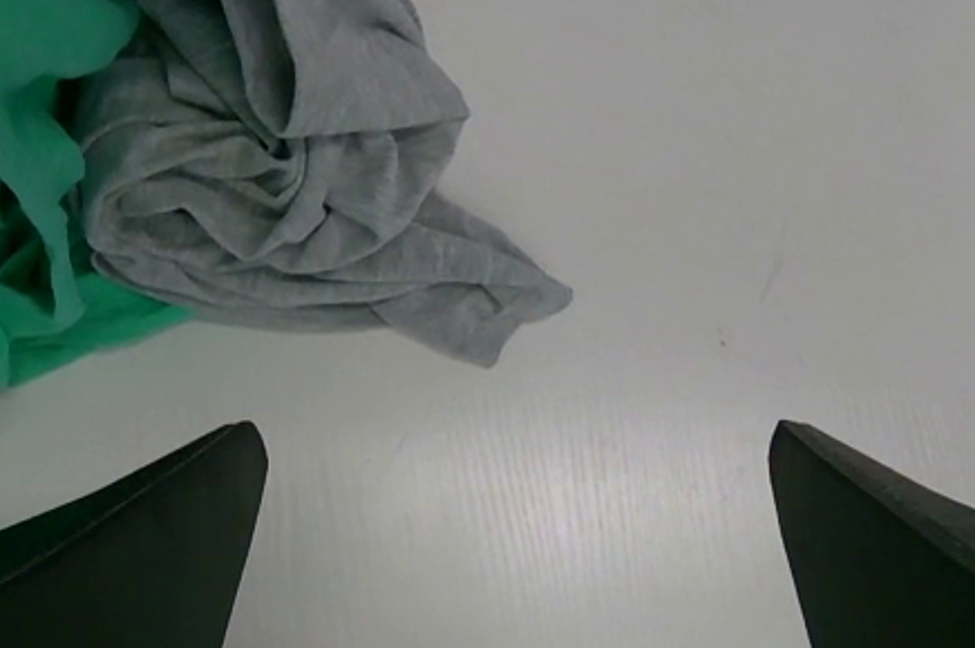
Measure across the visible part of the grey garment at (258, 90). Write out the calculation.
Real size ≈ 13.6 cm
Edge pixels: (82, 187), (412, 7)
Size in pixels = √((412 - 82)² + (187 - 7)²) = 376 px
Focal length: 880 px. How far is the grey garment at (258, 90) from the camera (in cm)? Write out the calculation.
Depth = focal length · real size / size in pixels = 880 · 13.6 / 376 = 31.8 cm
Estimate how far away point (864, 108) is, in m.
0.458
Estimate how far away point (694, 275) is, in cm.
42.1
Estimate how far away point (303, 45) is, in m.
0.268
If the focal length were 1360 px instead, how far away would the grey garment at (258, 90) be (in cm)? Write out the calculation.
Depth = focal length · real size / size in pixels = 1360 · 13.6 / 376 = 49.2 cm
